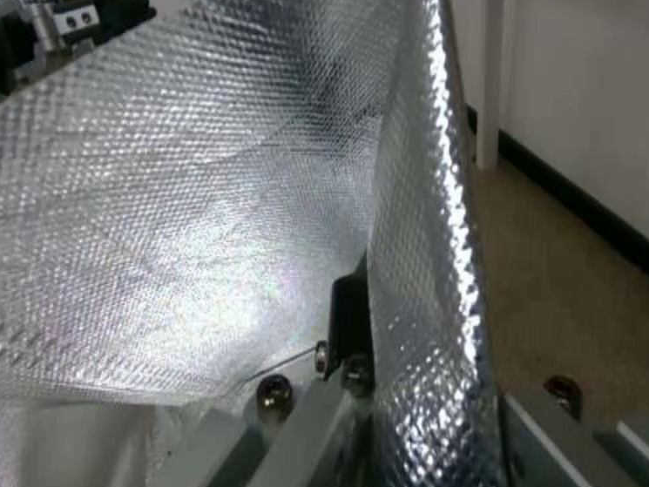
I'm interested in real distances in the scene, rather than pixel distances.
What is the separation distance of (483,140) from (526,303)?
41.3 cm

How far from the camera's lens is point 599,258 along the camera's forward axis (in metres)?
0.836

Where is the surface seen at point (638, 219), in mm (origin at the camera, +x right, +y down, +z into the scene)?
(623, -35, 789)

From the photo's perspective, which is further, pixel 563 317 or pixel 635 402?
pixel 563 317

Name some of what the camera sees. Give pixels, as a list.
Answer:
- foil wall (423, 198)

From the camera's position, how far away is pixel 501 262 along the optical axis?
871 mm

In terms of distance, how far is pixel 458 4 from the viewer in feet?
3.898

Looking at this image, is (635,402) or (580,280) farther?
(580,280)

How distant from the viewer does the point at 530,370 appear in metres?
0.688

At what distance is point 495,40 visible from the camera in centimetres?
97.1

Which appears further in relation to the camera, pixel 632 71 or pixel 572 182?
pixel 572 182

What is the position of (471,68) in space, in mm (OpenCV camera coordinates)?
(424, -376, 1185)

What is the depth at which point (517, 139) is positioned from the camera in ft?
3.519

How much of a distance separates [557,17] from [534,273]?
0.415 metres

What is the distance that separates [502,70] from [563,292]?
1.618ft

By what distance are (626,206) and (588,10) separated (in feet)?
0.991

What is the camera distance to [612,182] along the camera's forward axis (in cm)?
82.5

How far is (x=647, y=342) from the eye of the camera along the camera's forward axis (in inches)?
27.09
